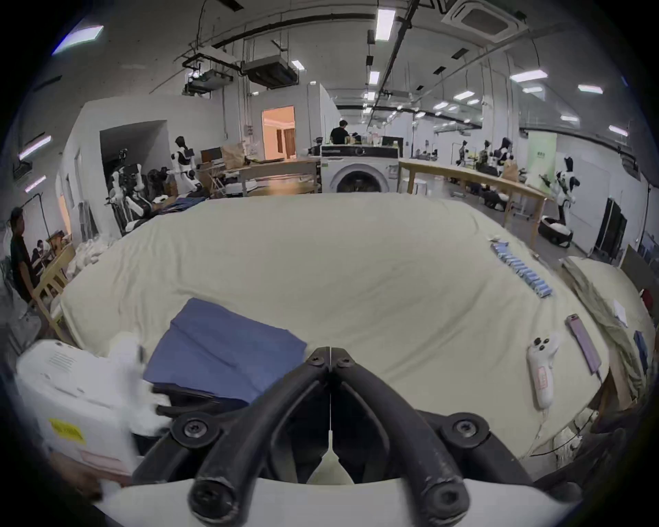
> Which has the lower depth value, pixel (215,128) or pixel (401,302)?
pixel (401,302)
> Which has the lower depth value, pixel (255,139) or pixel (440,281)?
pixel (440,281)
> Which has the lower depth value, pixel (243,248) or pixel (354,270)?
pixel (354,270)
> How far off is pixel (255,139) from pixel (215,128)?
approx. 1440 mm
> How far does pixel (172,156) lie from the point of view of this shot?
approx. 2498 mm
> Next, the distance between pixel (172,156) and pixel (354,270).
approx. 4161 mm
> how far pixel (440,281) from pixel (401,302)
approx. 117 mm
